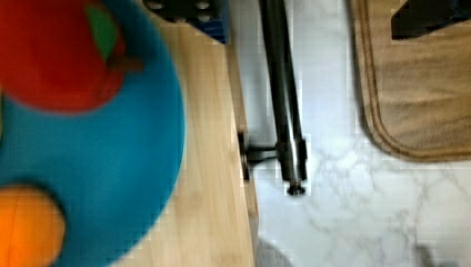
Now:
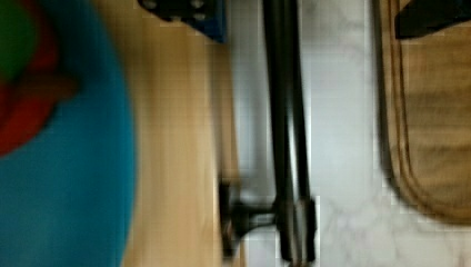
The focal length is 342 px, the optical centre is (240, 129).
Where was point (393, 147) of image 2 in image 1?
[367, 105]
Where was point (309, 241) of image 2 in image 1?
[302, 166]
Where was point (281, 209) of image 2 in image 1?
[281, 148]
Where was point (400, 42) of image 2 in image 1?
[368, 27]
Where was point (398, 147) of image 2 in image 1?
[370, 105]
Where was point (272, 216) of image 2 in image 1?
[274, 152]
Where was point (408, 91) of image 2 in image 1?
[377, 63]
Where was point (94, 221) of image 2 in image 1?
[160, 151]
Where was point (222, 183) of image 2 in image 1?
[239, 130]
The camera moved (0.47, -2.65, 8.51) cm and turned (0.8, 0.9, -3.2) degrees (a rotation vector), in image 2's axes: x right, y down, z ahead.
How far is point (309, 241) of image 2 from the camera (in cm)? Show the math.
Same point in image 1: (302, 166)
Lens distortion: small
Corrected for the turn = (302, 166) rotated by (-0.8, -0.9, 3.2) degrees = (294, 174)
Shift in y = 174 − 241 = -67 px
Pixels from centre = 174 − 129 = 45 px
Depth = (focal length × move down − pixels from centre × move ahead) / shift = (342 × (-2.65) − 45 × 8.51) / (-67) = (-906.3 − 382.95) / (-67) = -1289.25 / (-67) = 19.2 cm
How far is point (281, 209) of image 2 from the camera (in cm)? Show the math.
Same point in image 1: (281, 148)
Lens distortion: small
Corrected for the turn = (281, 148) rotated by (-0.8, -0.9, 3.2) degrees = (274, 155)
Shift in y = 155 − 209 = -54 px
Pixels from centre = 155 − 129 = 26 px
Depth = (focal length × move down − pixels from centre × move ahead) / shift = (342 × (-2.65) − 26 × 8.51) / (-54) = (-906.3 − 221.26) / (-54) = -1127.56 / (-54) = 20.9 cm
